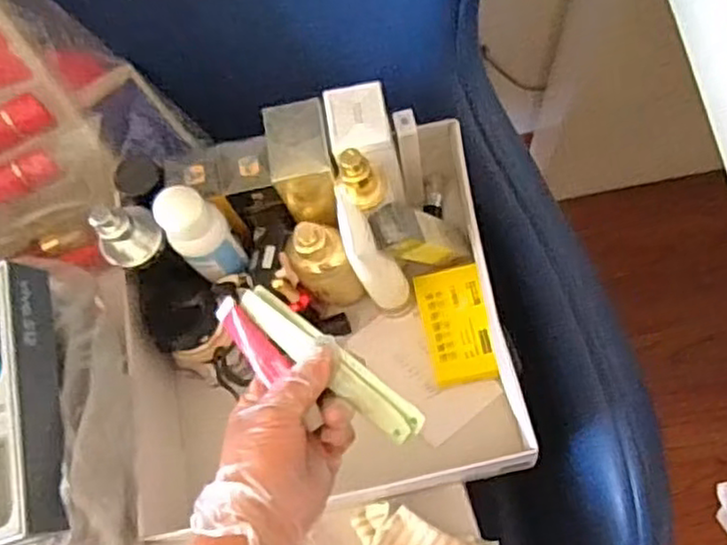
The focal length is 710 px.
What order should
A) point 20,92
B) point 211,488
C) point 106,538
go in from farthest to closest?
point 20,92 → point 106,538 → point 211,488

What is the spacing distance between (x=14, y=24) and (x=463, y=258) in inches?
14.96

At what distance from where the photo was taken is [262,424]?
1.309ft

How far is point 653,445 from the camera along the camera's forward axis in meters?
0.56

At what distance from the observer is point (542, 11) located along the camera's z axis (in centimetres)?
118.3

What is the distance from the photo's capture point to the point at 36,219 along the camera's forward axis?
685 millimetres

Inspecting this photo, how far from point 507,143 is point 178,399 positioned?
391 mm

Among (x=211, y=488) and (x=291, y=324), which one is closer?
(x=211, y=488)

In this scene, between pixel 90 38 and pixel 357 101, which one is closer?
pixel 357 101

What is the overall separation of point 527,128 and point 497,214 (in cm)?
65.6

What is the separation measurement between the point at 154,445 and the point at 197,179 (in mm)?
218

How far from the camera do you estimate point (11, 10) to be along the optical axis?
55.8 cm

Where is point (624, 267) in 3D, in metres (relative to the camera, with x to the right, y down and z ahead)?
(0.483, -0.011, 1.265)

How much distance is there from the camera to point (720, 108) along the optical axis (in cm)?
58.9

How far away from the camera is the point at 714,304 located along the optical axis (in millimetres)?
1151

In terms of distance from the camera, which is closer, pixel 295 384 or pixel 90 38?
pixel 295 384

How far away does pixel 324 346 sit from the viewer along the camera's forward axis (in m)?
0.42

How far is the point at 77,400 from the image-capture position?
0.51m

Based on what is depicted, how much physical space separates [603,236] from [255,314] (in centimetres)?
98.5

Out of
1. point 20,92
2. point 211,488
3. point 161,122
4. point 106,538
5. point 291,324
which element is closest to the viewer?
point 211,488

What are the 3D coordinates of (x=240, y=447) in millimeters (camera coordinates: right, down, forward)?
(-67, 98, 398)

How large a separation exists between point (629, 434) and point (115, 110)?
51.3cm

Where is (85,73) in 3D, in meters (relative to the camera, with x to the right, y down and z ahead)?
(-0.222, -0.159, 0.624)
